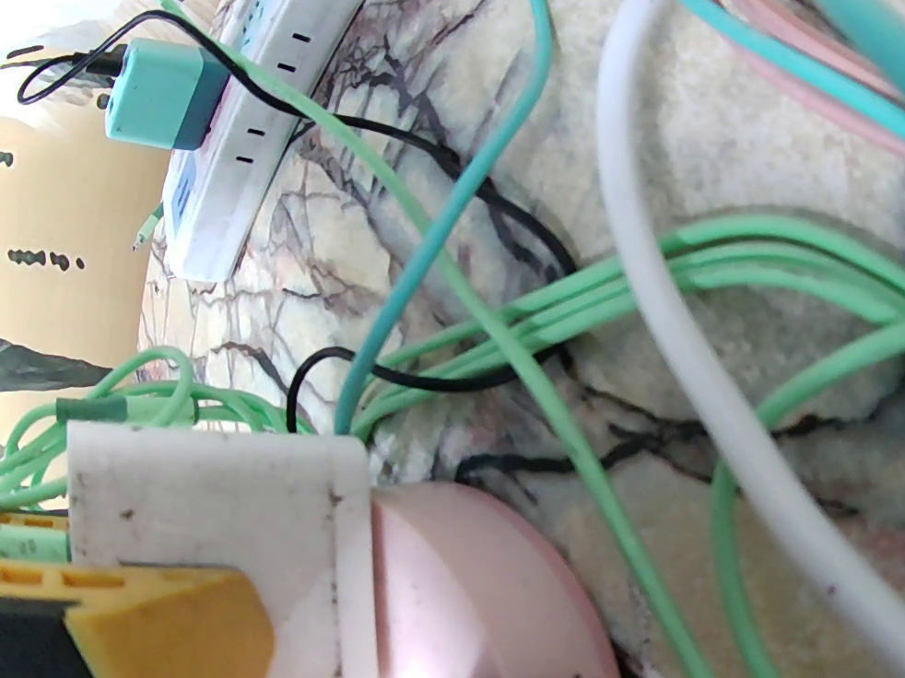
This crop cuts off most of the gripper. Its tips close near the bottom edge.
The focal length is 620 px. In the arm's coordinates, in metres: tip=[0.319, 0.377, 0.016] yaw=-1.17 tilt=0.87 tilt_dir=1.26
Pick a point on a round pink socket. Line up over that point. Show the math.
Round pink socket: at (469, 585)
Going straight down, the gripper lands at: (545, 660)
Error right in the picture ≈ -0.012 m
Error up in the picture ≈ 0.012 m
Picture right, in the arm's axes = (cos(yaw), sin(yaw)) = (cos(-1.17), sin(-1.17)) = (0.390, -0.921)
Picture up, in the arm's axes = (-sin(yaw), cos(yaw)) = (0.921, 0.390)
Move = error right · picture right + error up · picture up = -0.012 · (0.390, -0.921) + 0.012 · (0.921, 0.390) = (0.006, 0.016) m
Goal = tip + move = (0.319, 0.377) + (0.006, 0.016) = (0.325, 0.393) m
Length of the move = √(0.006² + 0.016²) = 0.017 m
Lined up to begin with (within 0.02 m)? 0.017 < 0.02, so yes
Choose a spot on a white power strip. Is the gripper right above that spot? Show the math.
White power strip: at (273, 44)
Going straight down, the gripper lands at: (545, 660)
Error right in the picture ≈ -0.129 m
Error up in the picture ≈ 0.167 m
Picture right, in the arm's axes = (cos(yaw), sin(yaw)) = (cos(-1.17), sin(-1.17)) = (0.390, -0.921)
Picture up, in the arm's axes = (-sin(yaw), cos(yaw)) = (0.921, 0.390)
Move = error right · picture right + error up · picture up = -0.129 · (0.390, -0.921) + 0.167 · (0.921, 0.390) = (0.103, 0.184) m
Goal = tip + move = (0.319, 0.377) + (0.103, 0.184) = (0.422, 0.561) m
Length of the move = √(0.103² + 0.184²) = 0.211 m
Lined up (within 0.02 m)? 0.211 ≥ 0.02, so no
